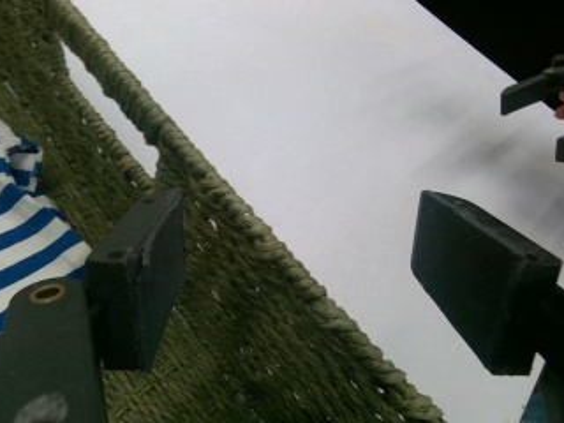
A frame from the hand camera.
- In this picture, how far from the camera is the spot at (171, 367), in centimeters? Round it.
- Somewhere near 19 cm.
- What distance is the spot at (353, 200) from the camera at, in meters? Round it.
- Close to 0.31 m.
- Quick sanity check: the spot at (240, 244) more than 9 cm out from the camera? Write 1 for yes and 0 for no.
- 1
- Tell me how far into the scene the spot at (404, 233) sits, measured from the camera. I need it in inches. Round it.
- I'd estimate 12 in.
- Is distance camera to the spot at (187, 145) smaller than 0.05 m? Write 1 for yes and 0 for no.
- 0
